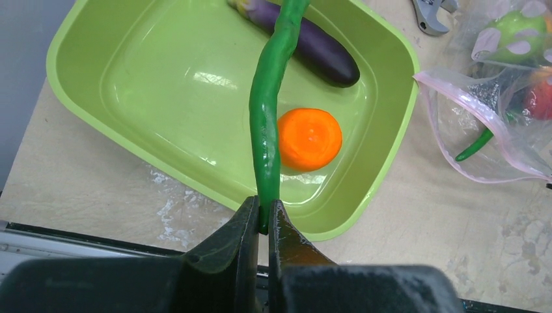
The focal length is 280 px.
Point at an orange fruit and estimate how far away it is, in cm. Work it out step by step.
Location: (309, 130)
Opposite edges: (309, 108), (311, 171)
Size in pixels = sqrt((311 - 309)**2 + (171 - 108)**2) = 63 px
True size ~ 7.3 cm
Depth = focal length * true size / size in pixels = 280 * 7.3 / 63 = 32.4 cm
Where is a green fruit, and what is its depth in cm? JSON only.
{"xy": [522, 29], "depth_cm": 38.7}
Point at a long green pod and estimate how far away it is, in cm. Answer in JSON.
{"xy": [278, 49], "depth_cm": 18.7}
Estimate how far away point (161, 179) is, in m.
0.34
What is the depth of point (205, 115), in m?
0.36
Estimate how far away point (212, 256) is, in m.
0.07
